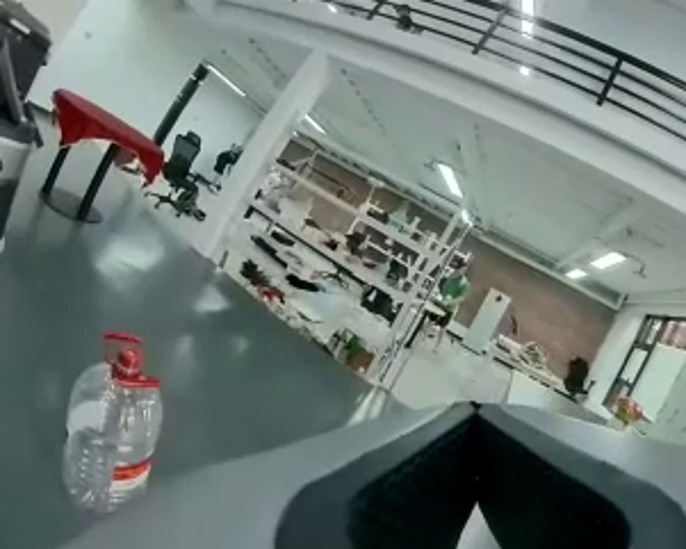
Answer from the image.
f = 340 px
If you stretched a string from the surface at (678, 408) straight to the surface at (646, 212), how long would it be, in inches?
84.7 inches
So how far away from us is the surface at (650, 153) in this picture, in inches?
70.2 inches
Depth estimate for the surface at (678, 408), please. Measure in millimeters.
2330 millimeters
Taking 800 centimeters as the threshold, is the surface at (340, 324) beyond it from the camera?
no
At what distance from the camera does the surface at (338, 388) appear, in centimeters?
256.3 centimeters
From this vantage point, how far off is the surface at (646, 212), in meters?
2.546 meters
